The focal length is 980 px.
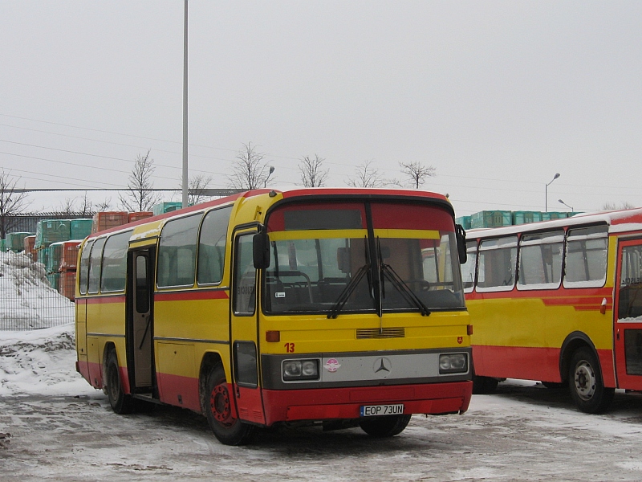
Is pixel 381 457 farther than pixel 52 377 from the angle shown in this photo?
No

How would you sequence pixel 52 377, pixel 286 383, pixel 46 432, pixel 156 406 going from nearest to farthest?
pixel 286 383, pixel 46 432, pixel 156 406, pixel 52 377

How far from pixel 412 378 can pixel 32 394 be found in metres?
10.8

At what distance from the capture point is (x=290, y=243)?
10.7m

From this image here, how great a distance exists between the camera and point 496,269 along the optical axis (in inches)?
705

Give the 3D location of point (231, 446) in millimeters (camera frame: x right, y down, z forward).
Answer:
(-1067, 2445, 11759)

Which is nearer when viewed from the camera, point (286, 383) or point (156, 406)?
point (286, 383)

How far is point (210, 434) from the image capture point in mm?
13164

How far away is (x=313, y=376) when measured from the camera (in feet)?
34.1

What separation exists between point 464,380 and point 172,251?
497cm

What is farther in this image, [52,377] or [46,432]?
[52,377]

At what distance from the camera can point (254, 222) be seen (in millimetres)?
10965

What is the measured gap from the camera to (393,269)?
10.8 m

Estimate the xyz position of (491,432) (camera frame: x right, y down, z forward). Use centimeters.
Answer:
(221, 248, 1272)

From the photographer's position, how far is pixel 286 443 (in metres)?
11.9

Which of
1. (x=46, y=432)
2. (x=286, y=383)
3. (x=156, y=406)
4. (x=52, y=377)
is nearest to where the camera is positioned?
(x=286, y=383)

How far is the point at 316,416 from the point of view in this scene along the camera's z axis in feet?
34.1

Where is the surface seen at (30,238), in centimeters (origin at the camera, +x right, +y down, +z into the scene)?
(-1326, -13, 4520)

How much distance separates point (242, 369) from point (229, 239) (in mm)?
1616

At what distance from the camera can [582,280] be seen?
15216mm

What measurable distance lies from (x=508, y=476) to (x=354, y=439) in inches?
137

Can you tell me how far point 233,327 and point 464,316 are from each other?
2.62 m

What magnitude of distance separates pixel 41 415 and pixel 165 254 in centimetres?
349
